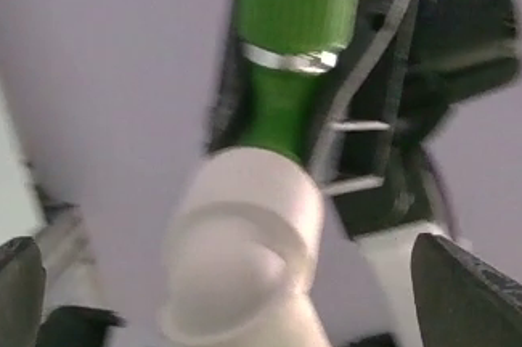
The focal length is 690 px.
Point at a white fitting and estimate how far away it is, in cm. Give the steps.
Location: (244, 331)
Edge pixels: (168, 300), (311, 288)
Size in the image = sqrt((311 - 168)**2 + (300 - 288)**2) = 144 px
Real size ~ 3.3 cm
Depth = focal length * real size / size in the image = 690 * 3.3 / 144 = 15.8 cm
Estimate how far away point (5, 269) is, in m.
0.123
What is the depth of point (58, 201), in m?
0.892
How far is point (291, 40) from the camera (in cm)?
22.6
